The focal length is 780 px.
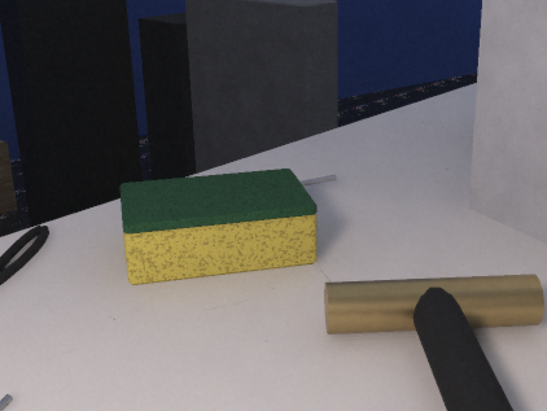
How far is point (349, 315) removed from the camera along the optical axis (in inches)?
15.37

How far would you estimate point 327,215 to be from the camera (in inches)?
21.86

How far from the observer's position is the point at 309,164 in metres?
0.665

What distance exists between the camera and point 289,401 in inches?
13.85

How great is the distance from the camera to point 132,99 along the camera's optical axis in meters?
2.525

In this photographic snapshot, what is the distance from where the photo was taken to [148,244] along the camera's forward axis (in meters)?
0.454

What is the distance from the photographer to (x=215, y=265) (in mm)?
467

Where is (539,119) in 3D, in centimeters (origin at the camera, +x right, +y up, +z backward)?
(16.8, 5.4, -48.4)

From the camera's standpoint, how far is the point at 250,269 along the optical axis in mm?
473

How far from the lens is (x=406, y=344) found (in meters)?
0.393

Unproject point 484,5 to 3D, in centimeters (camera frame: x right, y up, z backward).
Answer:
(13.9, 13.2, -50.7)

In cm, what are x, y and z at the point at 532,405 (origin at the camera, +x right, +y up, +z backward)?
(11.5, -8.9, -34.3)
